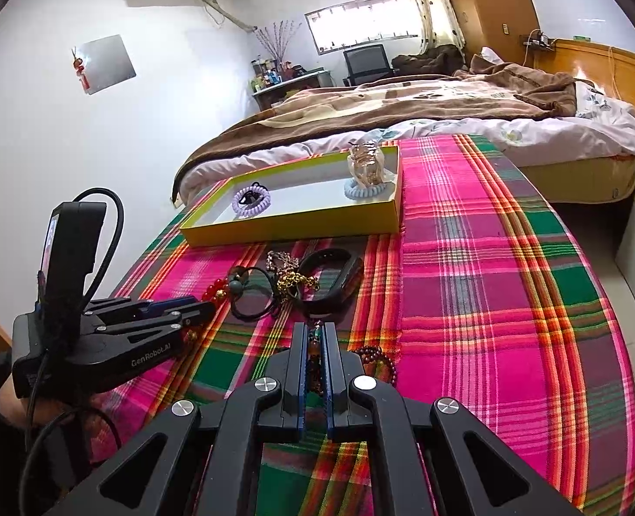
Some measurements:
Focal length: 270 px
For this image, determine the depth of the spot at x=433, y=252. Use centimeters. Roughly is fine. about 21 centimeters
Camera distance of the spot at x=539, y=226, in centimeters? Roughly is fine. about 18 centimeters
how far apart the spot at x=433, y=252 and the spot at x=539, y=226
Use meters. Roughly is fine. about 0.12 meters
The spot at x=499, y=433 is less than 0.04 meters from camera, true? no
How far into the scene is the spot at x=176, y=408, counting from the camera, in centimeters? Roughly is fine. about 6 centimeters
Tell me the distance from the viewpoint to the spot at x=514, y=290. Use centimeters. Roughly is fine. about 15 centimeters
